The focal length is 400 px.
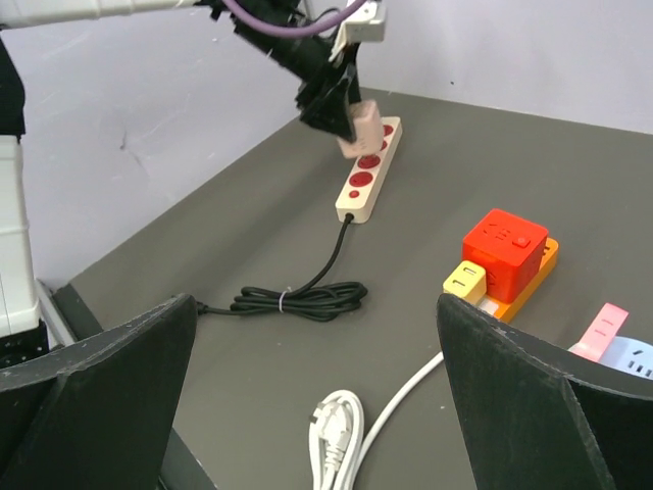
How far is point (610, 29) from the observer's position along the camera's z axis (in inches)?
20.53

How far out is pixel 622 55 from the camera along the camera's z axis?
0.530m

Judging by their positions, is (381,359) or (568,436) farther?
(381,359)

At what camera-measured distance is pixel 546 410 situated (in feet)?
0.253

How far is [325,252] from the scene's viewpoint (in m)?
0.560

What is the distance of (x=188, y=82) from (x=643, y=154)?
0.751 metres

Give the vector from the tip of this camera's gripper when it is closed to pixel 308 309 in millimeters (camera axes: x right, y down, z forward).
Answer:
(-17, 52, 323)

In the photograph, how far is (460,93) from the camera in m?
0.738

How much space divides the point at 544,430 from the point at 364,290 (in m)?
0.399

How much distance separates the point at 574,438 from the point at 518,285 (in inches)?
13.70

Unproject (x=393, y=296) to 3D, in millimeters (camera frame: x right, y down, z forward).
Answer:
(80, 58, 480)

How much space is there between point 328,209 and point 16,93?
39.9 centimetres

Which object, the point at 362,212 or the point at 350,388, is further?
the point at 362,212

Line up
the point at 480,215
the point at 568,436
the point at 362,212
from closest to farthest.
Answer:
the point at 568,436 → the point at 480,215 → the point at 362,212

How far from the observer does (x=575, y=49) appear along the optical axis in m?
0.563

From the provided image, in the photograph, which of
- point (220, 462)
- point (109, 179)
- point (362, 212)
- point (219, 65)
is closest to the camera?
point (220, 462)

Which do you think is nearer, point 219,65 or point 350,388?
point 350,388

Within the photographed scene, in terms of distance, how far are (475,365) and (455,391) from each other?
0.84 inches

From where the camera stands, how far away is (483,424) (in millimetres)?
107

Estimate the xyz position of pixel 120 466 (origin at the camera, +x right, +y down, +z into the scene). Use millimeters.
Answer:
(-49, 52, 94)

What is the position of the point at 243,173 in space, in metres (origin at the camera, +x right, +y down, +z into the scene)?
(-0.159, -0.144, 0.765)

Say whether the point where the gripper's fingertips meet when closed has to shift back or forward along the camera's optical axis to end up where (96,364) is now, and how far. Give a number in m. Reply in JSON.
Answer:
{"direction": "back", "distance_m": 0.065}

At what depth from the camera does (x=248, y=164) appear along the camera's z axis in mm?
782

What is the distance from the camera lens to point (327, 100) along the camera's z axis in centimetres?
49.8

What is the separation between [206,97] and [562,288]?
2.297ft

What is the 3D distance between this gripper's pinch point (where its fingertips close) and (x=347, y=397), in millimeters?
268

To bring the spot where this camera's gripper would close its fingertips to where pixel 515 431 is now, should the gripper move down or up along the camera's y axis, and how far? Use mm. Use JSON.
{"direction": "down", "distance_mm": 21}
